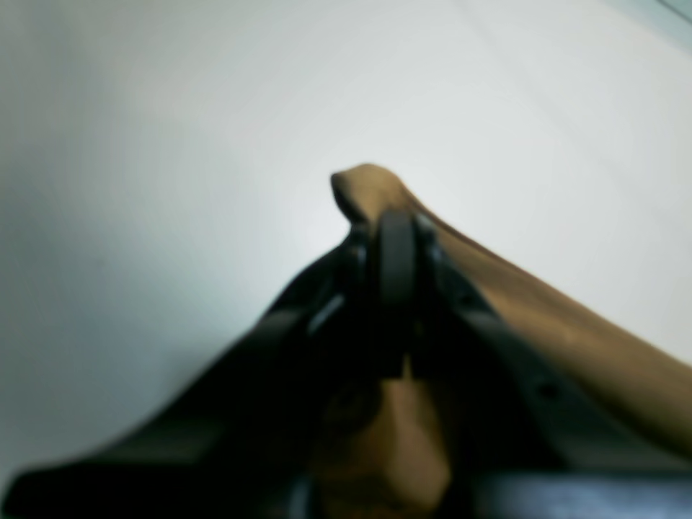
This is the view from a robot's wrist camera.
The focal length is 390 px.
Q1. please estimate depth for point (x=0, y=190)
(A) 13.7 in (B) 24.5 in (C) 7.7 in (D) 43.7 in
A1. (C) 7.7 in

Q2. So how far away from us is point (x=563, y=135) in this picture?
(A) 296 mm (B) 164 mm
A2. (A) 296 mm

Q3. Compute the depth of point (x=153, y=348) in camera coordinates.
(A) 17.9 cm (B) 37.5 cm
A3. (A) 17.9 cm

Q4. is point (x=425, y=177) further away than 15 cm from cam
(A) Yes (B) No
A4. (A) Yes

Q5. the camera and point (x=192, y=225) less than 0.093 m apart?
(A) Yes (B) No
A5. (B) No

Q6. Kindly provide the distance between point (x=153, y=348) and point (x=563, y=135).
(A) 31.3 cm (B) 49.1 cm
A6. (A) 31.3 cm

